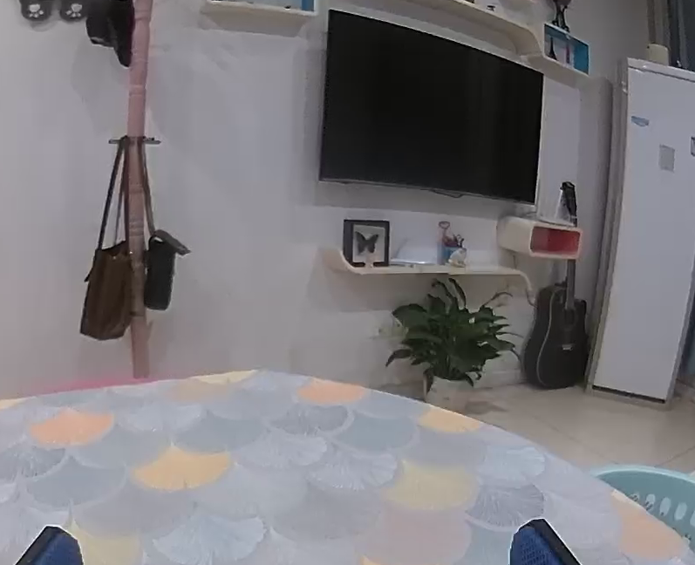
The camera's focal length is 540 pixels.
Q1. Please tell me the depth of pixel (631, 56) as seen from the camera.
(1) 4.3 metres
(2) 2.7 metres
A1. (2)

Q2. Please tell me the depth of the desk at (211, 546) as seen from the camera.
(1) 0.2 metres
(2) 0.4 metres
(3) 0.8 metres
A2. (1)

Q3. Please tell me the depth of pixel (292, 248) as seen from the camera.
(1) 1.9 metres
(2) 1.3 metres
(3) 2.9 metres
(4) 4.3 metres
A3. (1)

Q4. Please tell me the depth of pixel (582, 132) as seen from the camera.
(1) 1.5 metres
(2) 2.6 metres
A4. (2)

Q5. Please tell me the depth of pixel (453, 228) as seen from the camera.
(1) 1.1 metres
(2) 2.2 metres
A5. (2)

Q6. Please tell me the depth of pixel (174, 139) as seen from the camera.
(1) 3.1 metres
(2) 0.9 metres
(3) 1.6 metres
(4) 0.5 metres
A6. (3)

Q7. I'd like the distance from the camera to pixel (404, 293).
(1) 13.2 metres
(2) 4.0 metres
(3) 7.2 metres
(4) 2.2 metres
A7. (4)

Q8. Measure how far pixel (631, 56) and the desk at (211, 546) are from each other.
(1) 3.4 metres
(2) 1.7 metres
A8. (1)

